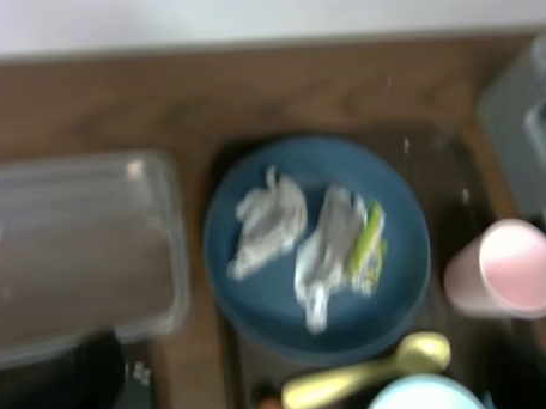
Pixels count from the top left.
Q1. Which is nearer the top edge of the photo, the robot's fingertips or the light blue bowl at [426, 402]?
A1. The robot's fingertips.

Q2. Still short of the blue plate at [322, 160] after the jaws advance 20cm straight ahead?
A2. Yes.

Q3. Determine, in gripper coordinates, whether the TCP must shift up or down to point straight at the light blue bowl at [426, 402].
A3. down

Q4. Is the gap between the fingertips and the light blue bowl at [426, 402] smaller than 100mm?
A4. No.

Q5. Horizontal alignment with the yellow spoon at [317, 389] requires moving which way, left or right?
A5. right

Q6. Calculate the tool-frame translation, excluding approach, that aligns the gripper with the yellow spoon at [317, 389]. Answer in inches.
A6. right 0.5, then down 8.2

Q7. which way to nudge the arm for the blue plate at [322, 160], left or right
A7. right

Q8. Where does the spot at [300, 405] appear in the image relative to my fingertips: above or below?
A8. Below.

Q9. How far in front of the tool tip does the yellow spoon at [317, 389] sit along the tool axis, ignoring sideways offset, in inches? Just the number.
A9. 6.4

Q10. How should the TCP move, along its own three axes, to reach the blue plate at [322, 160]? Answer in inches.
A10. right 0.7, then down 1.9, then forward 11.8

